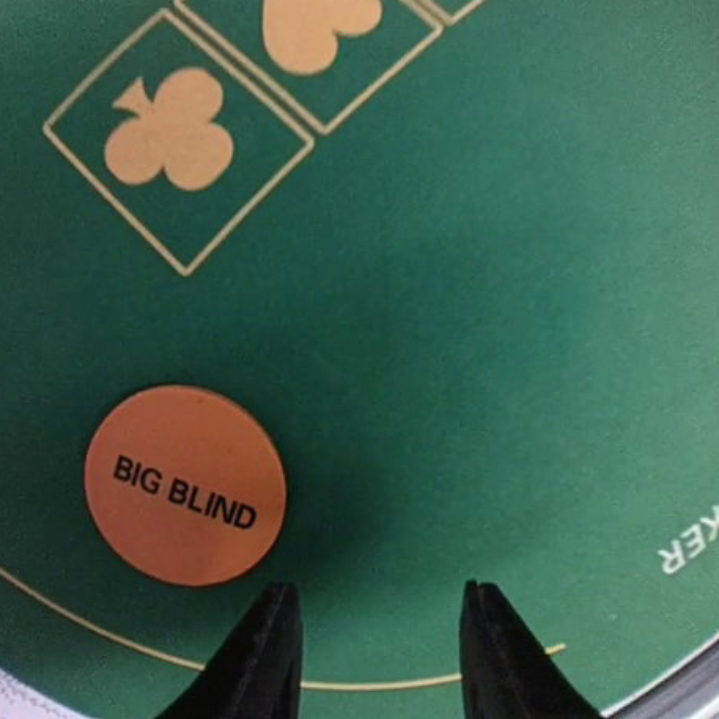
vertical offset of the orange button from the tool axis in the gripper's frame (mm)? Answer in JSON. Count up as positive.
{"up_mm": 7}
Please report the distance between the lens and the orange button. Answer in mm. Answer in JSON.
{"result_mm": 115}
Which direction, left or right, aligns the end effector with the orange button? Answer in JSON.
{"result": "left"}
